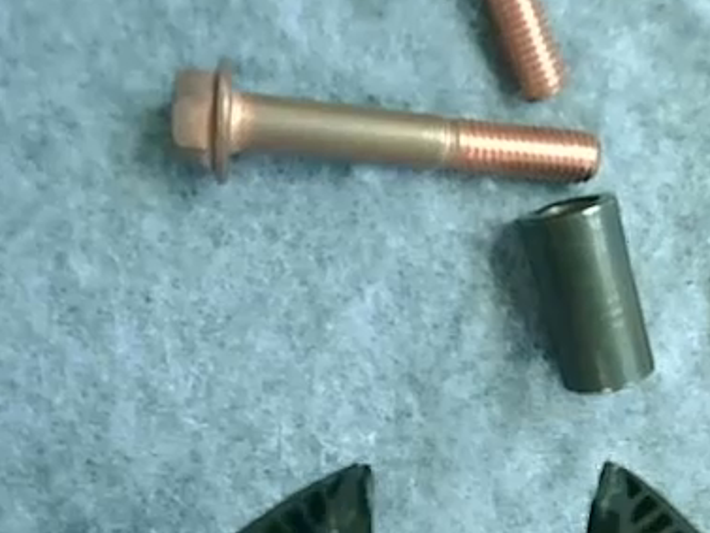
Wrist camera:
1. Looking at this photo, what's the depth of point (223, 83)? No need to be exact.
About 6 inches.
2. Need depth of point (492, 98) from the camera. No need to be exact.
Maybe 6 inches.
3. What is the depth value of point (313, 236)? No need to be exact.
The camera is 6 inches from point (313, 236).
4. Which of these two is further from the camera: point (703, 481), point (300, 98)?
Looks like point (703, 481).
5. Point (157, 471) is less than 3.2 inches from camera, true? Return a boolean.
False
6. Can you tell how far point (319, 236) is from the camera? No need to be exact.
That's 6 inches.
